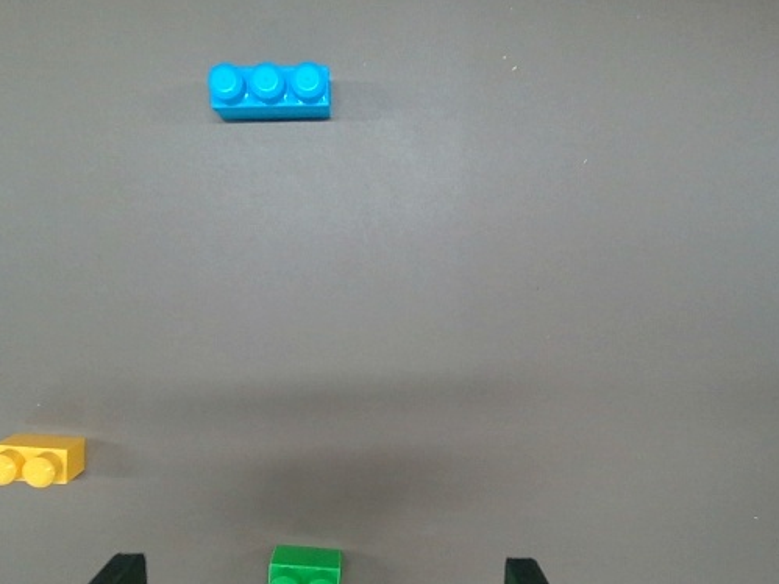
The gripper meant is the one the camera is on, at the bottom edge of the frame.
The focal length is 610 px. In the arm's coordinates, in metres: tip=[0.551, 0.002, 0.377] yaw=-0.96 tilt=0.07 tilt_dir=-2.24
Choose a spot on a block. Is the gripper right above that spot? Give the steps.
Block: at (266, 91)
Going straight down, the gripper lands at: (346, 344)
Error right in the picture ≈ -0.056 m
Error up in the picture ≈ 0.205 m
Picture right, in the arm's axes = (cos(yaw), sin(yaw)) = (cos(-0.96), sin(-0.96)) = (0.574, -0.819)
Picture up, in the arm's axes = (-sin(yaw), cos(yaw)) = (0.819, 0.574)
Move = error right * picture right + error up * picture up = -0.056 * (0.574, -0.819) + 0.205 * (0.819, 0.574) = (0.136, 0.164) m
Goal = tip + move = (0.551, 0.002) + (0.136, 0.164) = (0.687, 0.166) m
Length of the move = sqrt(0.136^2 + 0.164^2) = 0.213 m
Lined up (within 0.02 m)? 0.213 >= 0.02, so no
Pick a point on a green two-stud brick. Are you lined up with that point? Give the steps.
Green two-stud brick: at (302, 572)
Going straight down, the gripper lands at: (346, 344)
Error right in the picture ≈ -0.044 m
Error up in the picture ≈ -0.195 m
Picture right, in the arm's axes = (cos(yaw), sin(yaw)) = (cos(-0.96), sin(-0.96)) = (0.574, -0.819)
Picture up, in the arm's axes = (-sin(yaw), cos(yaw)) = (0.819, 0.574)
Move = error right * picture right + error up * picture up = -0.044 * (0.574, -0.819) + (-0.195) * (0.819, 0.574) = (-0.185, -0.076) m
Goal = tip + move = (0.551, 0.002) + (-0.185, -0.076) = (0.366, -0.074) m
Length of the move = sqrt((-0.185)^2 + (-0.076)^2) = 0.200 m
Lined up (within 0.02 m)? 0.200 >= 0.02, so no
